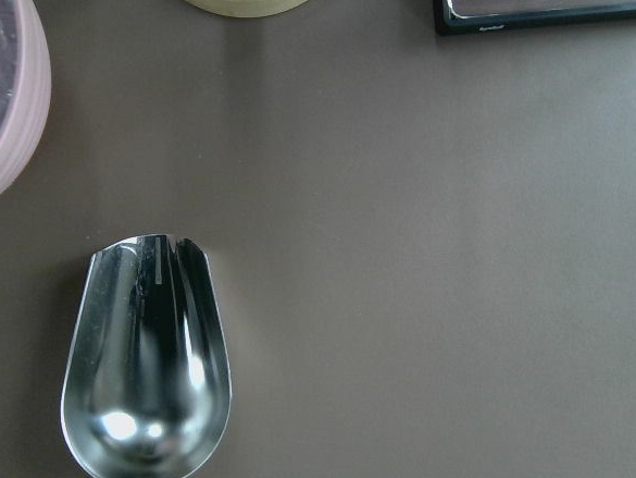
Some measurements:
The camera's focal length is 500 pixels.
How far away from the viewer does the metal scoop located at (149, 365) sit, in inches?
12.1 in
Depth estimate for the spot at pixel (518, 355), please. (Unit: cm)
34.3 cm
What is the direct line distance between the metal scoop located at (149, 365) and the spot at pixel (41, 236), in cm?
11.2 cm
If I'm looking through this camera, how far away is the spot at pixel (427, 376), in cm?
34.0 cm
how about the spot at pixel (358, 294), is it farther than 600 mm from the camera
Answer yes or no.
no
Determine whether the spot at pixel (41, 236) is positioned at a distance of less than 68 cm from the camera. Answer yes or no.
yes
